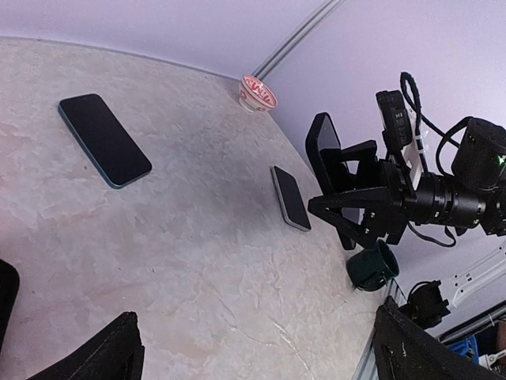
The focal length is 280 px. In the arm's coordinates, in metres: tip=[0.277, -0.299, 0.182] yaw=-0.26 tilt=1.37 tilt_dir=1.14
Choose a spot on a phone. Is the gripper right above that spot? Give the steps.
Phone: at (107, 144)
Spot straight below the gripper: (121, 372)
Gap right in the image ~ -0.098 m
Gap up in the image ~ 0.234 m
Image right, in the arm's axes = (cos(yaw), sin(yaw)) = (cos(-0.26), sin(-0.26)) = (0.966, -0.257)
Image up, in the arm's axes = (-sin(yaw), cos(yaw)) = (0.257, 0.966)
Move = gap right * image right + gap up * image up = -0.098 * (0.966, -0.257) + 0.234 * (0.257, 0.966) = (-0.035, 0.251) m
Goal = tip + move = (0.277, -0.299) + (-0.035, 0.251) = (0.242, -0.048) m
Distance to move = sqrt((-0.035)**2 + 0.251**2) = 0.253 m
Lined up (within 0.02 m)? 0.253 >= 0.02, so no
